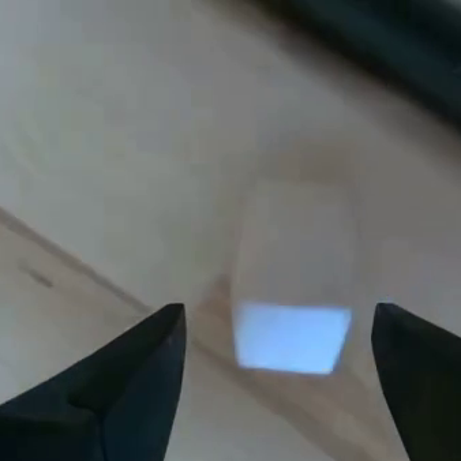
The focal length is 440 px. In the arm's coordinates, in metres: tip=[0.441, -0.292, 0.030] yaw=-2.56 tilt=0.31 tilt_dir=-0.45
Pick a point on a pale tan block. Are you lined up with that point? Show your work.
Pale tan block: at (295, 289)
Where the gripper would land: (286, 309)
Error right in the image ≈ 0.002 m
Error up in the image ≈ 0.003 m
Image right, in the arm's axes = (cos(yaw), sin(yaw)) = (cos(-2.56), sin(-2.56)) = (-0.836, -0.549)
Image up, in the arm's axes = (-sin(yaw), cos(yaw)) = (0.549, -0.836)
Move = error right × image right + error up × image up = 0.002 × (-0.836, -0.549) + 0.003 × (0.549, -0.836) = (0.000, -0.004) m
Target = tip + move = (0.441, -0.292) + (0.000, -0.004) = (0.441, -0.296) m
Distance to move = √(0.000² + (-0.004)²) = 0.004 m
Lined up (within 0.02 m)? 0.004 < 0.02, so yes
